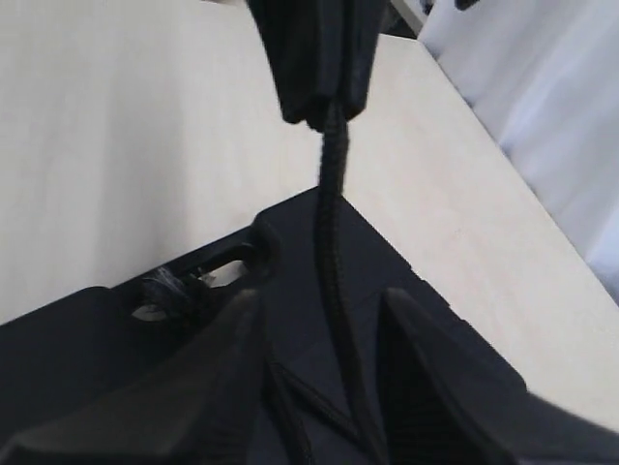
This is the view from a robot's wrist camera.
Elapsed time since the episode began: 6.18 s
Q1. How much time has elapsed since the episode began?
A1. 6.18 seconds have elapsed since the episode began.

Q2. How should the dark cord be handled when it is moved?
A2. Lift it gently and avoid snagging it

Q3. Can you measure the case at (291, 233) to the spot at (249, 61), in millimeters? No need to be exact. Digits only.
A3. 347

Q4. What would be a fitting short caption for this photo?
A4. Gripper above an open black case

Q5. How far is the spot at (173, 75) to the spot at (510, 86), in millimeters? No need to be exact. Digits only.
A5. 441

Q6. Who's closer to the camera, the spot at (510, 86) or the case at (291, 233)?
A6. case at (291, 233)

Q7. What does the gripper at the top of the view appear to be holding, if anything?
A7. It appears to be holding a dark cord that hangs down.

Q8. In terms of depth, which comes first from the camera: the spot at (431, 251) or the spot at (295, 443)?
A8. spot at (295, 443)

